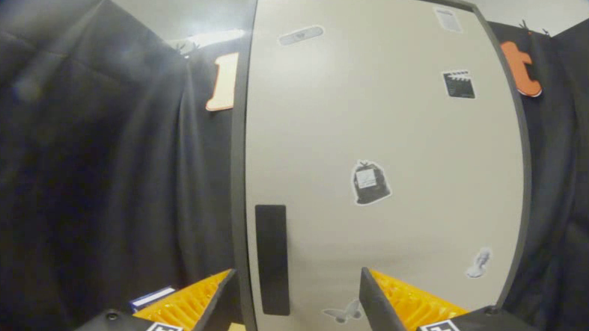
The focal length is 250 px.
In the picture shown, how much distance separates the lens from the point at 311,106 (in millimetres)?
268

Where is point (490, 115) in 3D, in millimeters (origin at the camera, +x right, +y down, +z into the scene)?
(246, -77, 231)

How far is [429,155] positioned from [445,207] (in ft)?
0.228

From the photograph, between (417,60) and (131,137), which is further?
(131,137)

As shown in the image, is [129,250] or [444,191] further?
[129,250]

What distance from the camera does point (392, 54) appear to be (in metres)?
0.260

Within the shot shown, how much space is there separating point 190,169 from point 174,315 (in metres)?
0.885

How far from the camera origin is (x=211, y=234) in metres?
0.846

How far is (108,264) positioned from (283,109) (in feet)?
2.757

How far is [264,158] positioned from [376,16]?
276mm

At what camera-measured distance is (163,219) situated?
0.828 metres

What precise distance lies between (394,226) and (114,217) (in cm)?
84.1

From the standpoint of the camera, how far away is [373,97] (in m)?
0.258

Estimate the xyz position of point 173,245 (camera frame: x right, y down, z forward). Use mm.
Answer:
(-484, 356, 839)

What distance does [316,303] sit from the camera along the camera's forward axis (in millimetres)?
237

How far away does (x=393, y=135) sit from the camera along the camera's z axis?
249 mm

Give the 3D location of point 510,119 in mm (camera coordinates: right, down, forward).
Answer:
(286, -76, 225)

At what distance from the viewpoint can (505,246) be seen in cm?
20.9

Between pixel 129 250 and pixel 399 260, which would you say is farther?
pixel 129 250

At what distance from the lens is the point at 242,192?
10.40 inches

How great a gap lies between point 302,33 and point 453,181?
0.282m
